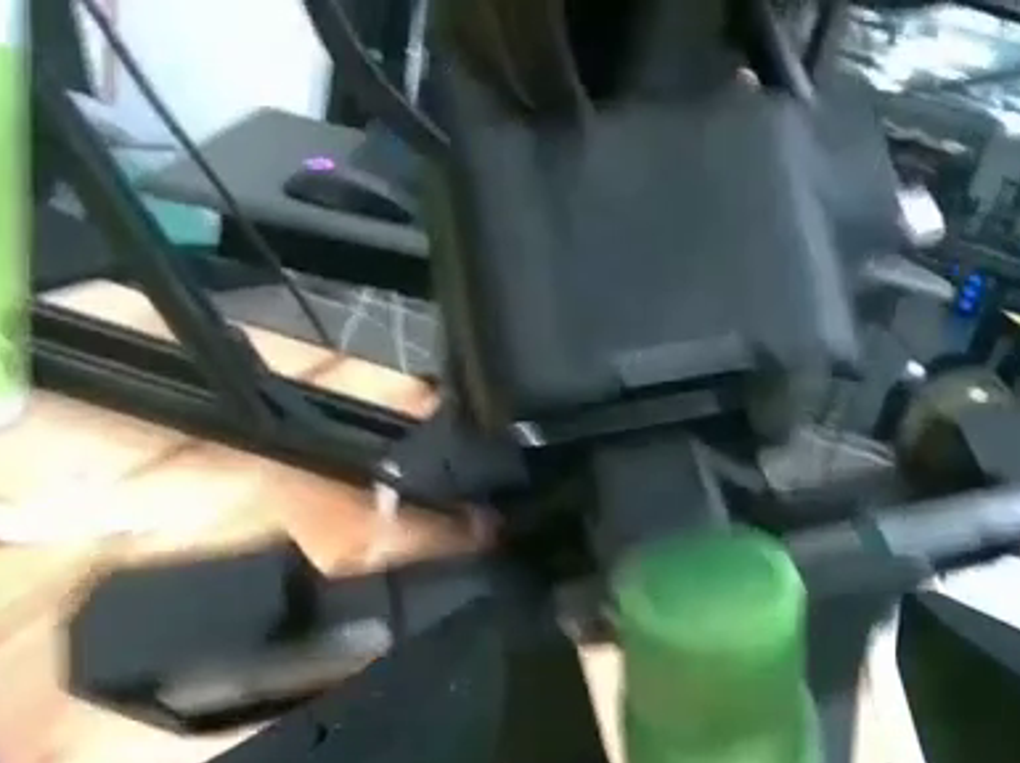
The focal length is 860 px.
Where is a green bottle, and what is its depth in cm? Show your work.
Pixel: (711, 600)
Edges: (629, 754), (816, 737)
Size in the image = sqrt((816 - 629)^2 + (754 - 737)^2) = 188 px
Physical size: about 2.3 cm
Distance from the camera = focal length * physical size / size in the image = 860 * 2.3 / 188 = 10.5 cm
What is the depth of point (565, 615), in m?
0.139
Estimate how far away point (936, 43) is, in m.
3.250
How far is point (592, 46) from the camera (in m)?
0.139
